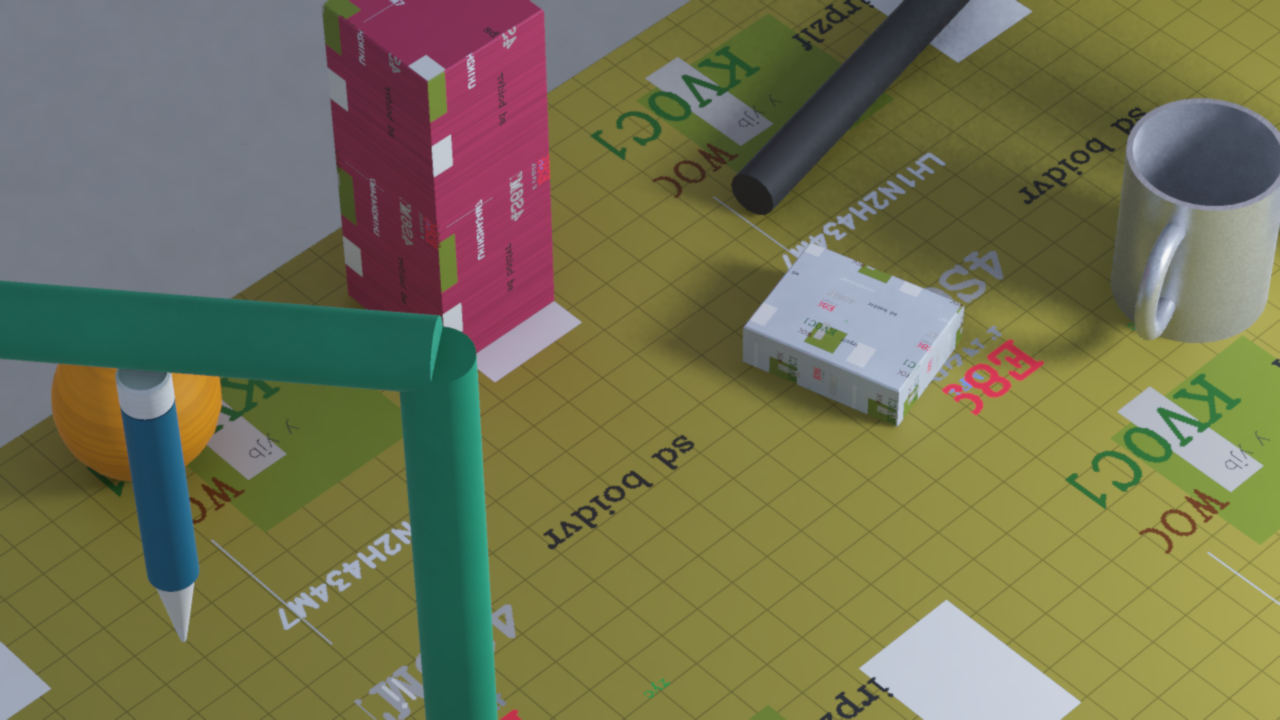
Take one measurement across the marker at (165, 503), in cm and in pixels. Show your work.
True size ≈ 1.7 cm
Endpoints: (136, 507), (188, 500)
Apparent size = sqrt((188 - 136)^2 + (507 - 500)^2) = 52 px
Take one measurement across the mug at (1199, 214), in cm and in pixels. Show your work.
True size ≈ 11.5 cm
Endpoints: (1184, 341), (1213, 99)
Apparent size = sqrt((1213 - 1184)^2 + (341 - 99)^2) = 244 px
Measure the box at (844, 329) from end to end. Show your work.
True size ≈ 8.7 cm
Endpoints: (768, 297), (938, 369)
Apparent size = sqrt((938 - 768)^2 + (369 - 297)^2) = 185 px
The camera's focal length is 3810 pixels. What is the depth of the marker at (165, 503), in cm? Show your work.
Distance from the camera = focal length * true size / apparent size = 3810 * 1.7 / 52 = 124.6 cm
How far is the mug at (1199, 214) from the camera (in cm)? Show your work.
Distance from the camera = focal length * true size / apparent size = 3810 * 11.5 / 244 = 179.6 cm
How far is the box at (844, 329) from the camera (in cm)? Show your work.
Distance from the camera = focal length * true size / apparent size = 3810 * 8.7 / 185 = 179.2 cm
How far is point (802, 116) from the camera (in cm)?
188.8
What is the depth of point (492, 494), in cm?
175.4
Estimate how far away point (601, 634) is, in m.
1.70
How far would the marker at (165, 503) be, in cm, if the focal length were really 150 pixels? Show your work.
Distance from the camera = focal length * true size / apparent size = 150 * 1.7 / 52 = 4.9 cm
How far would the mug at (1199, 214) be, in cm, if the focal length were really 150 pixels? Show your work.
Distance from the camera = focal length * true size / apparent size = 150 * 11.5 / 244 = 7.1 cm
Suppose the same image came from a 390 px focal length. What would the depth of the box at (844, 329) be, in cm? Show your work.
Distance from the camera = focal length * true size / apparent size = 390 * 8.7 / 185 = 18.3 cm
